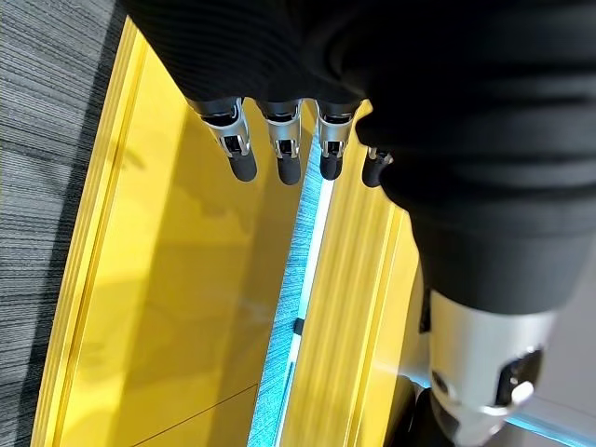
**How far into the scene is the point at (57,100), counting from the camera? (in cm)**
Around 39.1 cm

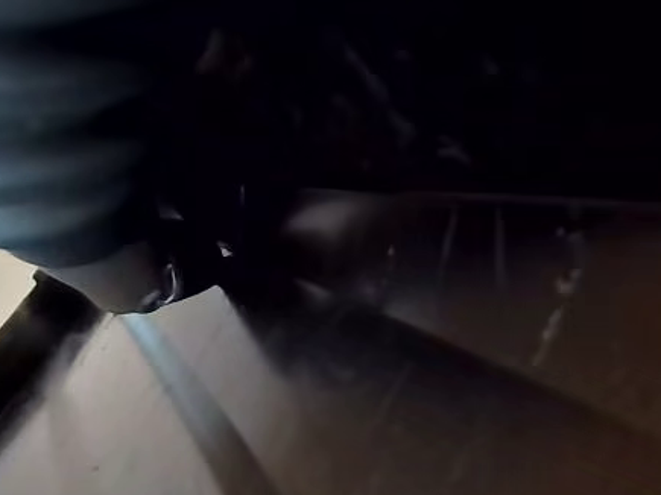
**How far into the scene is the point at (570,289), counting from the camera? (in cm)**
Around 5.8 cm

